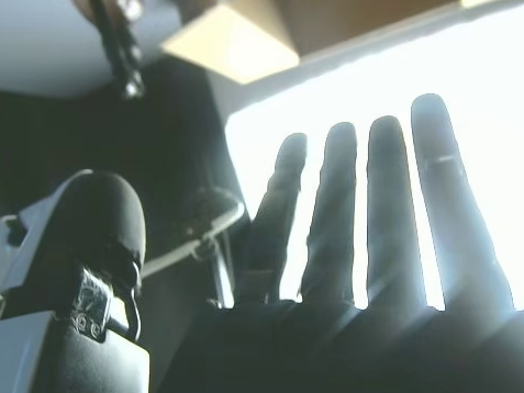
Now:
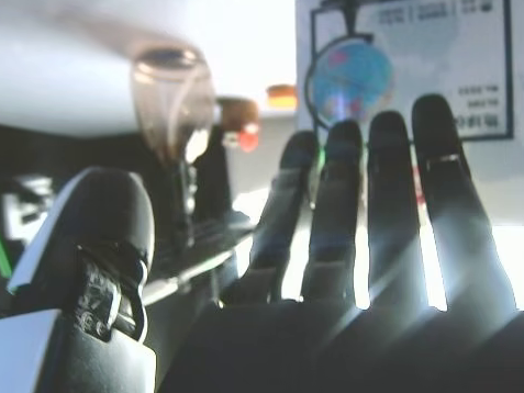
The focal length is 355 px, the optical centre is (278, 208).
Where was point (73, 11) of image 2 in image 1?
out of view
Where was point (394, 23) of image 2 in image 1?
out of view
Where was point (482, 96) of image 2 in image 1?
out of view
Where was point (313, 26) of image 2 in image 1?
out of view
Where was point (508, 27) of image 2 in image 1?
out of view
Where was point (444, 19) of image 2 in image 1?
out of view
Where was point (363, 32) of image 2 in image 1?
out of view
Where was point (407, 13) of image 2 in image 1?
out of view
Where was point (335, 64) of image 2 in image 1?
out of view
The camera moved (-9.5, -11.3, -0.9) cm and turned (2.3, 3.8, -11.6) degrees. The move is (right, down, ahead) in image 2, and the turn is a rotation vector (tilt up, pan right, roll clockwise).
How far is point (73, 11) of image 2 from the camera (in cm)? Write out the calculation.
Same point in image 1: out of view, so can't triangulate
Depth ≈ 27.2 cm
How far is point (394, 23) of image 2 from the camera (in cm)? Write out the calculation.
Same point in image 1: out of view, so can't triangulate
Depth ≈ 22.5 cm
